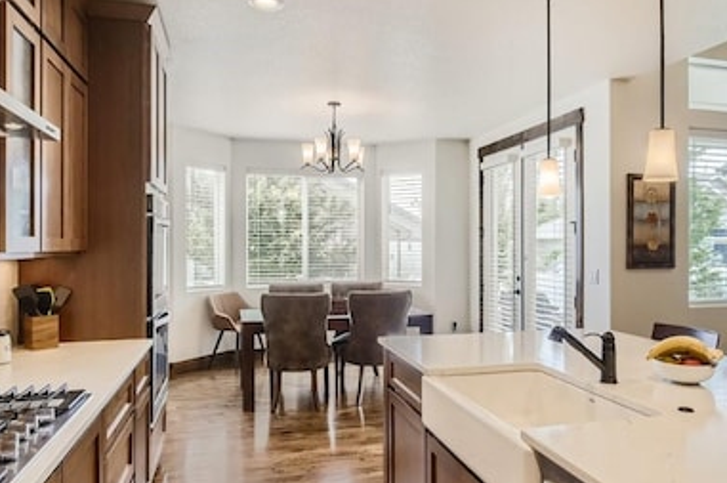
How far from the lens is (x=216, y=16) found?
308cm

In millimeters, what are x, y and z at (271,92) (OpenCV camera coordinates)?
(-769, -1269, 4712)

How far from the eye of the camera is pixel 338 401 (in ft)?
16.0

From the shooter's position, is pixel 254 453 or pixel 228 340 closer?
pixel 254 453

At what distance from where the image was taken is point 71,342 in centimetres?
274

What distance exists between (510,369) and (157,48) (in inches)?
101

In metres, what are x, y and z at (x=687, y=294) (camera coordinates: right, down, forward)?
(2.64, 0.43, 4.28)

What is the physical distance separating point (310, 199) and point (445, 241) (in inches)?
72.3

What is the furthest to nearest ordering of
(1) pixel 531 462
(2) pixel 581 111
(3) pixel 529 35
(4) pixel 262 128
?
(4) pixel 262 128 → (2) pixel 581 111 → (3) pixel 529 35 → (1) pixel 531 462

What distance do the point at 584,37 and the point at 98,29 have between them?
2.74m

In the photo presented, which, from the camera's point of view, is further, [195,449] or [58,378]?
[195,449]

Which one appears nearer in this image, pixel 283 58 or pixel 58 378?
pixel 58 378

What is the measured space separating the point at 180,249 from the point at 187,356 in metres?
1.19

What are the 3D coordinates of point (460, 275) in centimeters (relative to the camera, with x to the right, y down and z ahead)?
(126, 44, 694)

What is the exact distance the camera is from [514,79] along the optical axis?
423 cm

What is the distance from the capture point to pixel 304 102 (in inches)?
198

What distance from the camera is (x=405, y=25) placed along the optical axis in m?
3.15

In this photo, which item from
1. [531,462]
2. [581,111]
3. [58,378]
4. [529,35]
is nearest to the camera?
[531,462]

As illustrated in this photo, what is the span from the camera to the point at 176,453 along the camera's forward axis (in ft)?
12.1

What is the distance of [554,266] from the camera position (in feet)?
16.4

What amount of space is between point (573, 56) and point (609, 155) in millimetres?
917

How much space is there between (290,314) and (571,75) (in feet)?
9.50

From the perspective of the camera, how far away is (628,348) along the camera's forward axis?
2.44 metres
